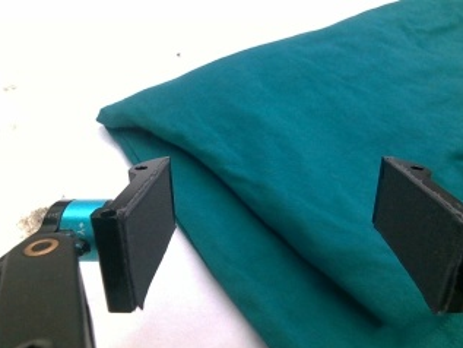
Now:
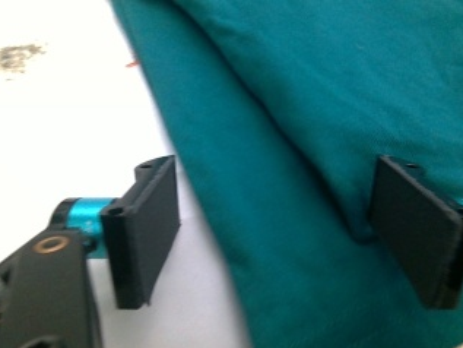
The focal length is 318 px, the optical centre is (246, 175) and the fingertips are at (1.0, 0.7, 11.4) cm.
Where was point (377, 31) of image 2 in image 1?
[341, 157]
